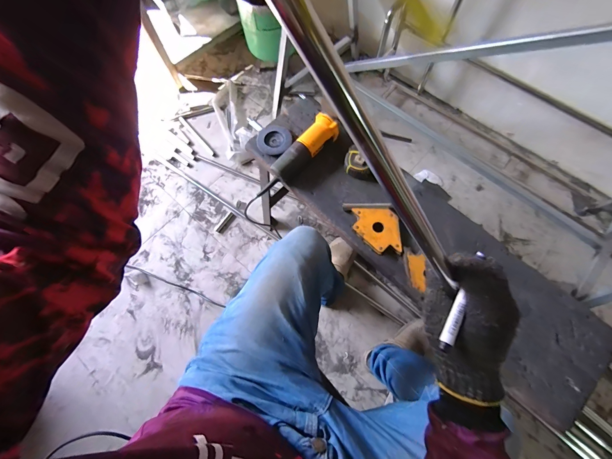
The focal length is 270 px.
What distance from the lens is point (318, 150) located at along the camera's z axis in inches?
27.90

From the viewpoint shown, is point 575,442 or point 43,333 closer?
point 43,333

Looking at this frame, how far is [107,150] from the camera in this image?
19.2cm

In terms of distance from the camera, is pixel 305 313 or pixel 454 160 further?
pixel 454 160

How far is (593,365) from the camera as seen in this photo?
21.86 inches

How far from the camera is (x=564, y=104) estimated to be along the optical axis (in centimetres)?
101.3

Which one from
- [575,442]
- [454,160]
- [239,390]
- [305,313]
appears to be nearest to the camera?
[239,390]

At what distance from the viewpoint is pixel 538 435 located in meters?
0.832

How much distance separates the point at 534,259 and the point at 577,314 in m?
0.545

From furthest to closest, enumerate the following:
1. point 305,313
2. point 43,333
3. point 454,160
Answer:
point 454,160 → point 305,313 → point 43,333

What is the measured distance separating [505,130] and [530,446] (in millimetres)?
1165

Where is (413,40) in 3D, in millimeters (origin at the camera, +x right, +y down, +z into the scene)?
(423, -749, 1084)

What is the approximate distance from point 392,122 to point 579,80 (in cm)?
61.5

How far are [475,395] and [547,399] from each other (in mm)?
442

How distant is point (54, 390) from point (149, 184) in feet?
2.485

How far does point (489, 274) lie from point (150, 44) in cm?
134.4

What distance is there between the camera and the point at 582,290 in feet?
2.459

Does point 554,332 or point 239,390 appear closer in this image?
point 239,390

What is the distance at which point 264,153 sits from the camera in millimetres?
746

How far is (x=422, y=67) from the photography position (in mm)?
1177

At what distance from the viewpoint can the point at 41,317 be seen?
7.09 inches

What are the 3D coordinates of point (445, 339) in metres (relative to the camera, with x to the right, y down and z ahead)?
(0.134, 0.106, 0.263)

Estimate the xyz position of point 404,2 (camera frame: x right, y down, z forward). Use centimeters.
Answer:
(35.9, -83.0, 100.3)
